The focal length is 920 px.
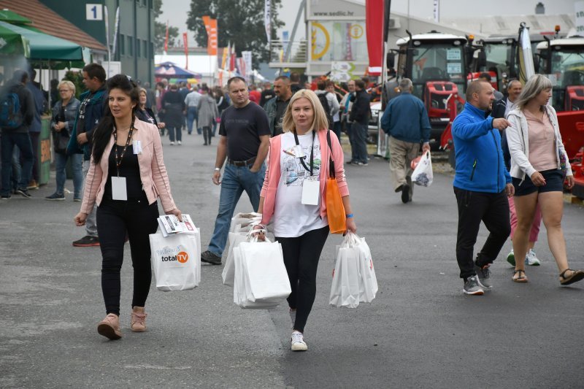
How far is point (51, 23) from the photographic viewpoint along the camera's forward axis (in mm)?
35594

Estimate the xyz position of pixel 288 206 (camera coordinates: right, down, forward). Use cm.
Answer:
(-2, 8, 596)

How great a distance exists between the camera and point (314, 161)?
5949mm

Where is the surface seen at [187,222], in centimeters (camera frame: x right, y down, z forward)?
(-72, 20, 634)

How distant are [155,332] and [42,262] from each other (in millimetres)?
3269

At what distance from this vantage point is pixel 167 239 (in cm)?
614

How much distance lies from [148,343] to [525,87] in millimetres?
4165

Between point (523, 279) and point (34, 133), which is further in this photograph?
point (34, 133)

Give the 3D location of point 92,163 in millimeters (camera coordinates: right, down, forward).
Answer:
(-1362, -209, 6273)

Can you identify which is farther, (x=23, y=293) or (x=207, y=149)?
(x=207, y=149)

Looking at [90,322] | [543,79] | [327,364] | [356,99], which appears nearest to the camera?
[327,364]

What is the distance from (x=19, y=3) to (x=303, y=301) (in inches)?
1227

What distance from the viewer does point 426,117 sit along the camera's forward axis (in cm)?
1477

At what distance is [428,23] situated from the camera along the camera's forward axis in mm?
57812

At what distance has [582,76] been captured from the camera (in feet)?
72.3

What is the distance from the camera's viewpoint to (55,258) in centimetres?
951

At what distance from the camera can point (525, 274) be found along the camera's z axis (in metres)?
8.89

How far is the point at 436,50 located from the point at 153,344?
64.1 feet

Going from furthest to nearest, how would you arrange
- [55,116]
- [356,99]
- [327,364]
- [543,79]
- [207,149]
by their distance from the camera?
[207,149]
[356,99]
[55,116]
[543,79]
[327,364]

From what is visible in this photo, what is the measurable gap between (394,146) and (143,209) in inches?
354

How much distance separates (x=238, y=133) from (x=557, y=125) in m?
3.05

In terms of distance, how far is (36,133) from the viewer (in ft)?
50.8

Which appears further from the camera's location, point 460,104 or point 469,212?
point 460,104
